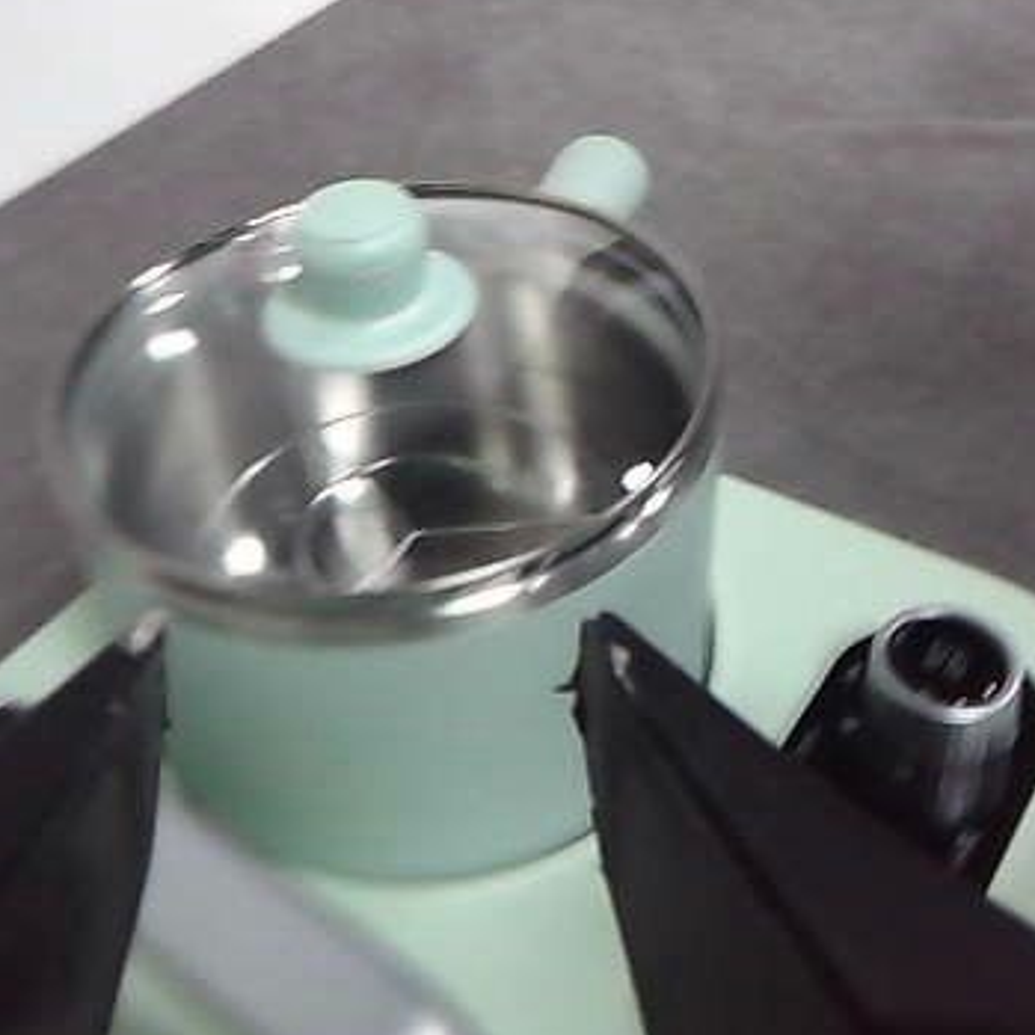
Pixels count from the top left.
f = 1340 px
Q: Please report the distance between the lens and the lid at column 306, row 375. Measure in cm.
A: Roughly 33.6 centimetres from the viewpoint.
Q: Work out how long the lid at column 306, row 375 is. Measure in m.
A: Around 0.152 metres long.
